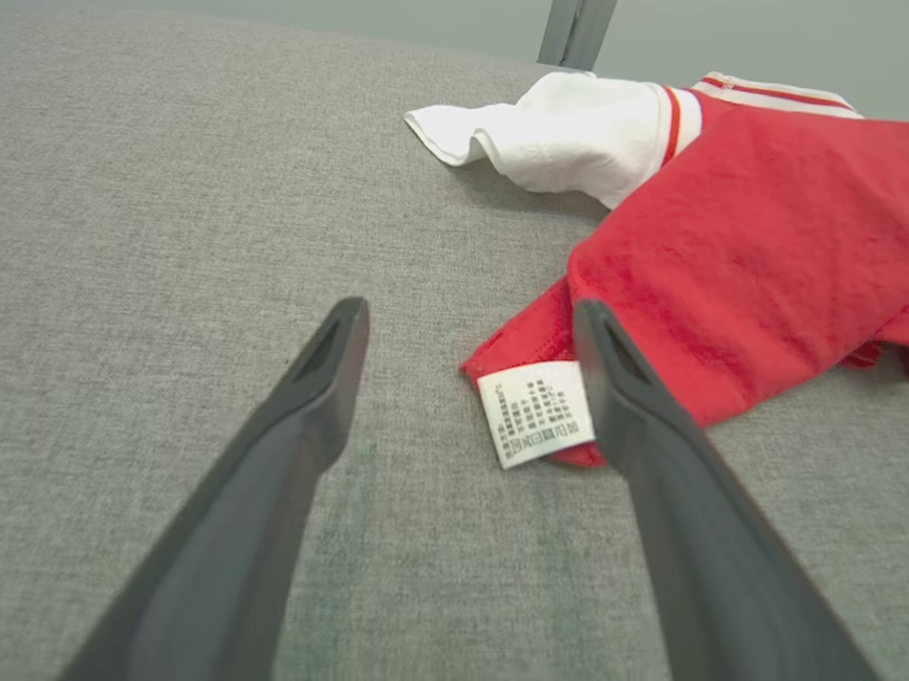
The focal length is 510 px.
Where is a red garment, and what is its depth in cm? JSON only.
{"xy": [826, 237], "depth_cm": 16.1}
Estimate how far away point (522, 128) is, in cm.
19.0
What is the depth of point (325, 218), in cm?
19.1
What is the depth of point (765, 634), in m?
0.05
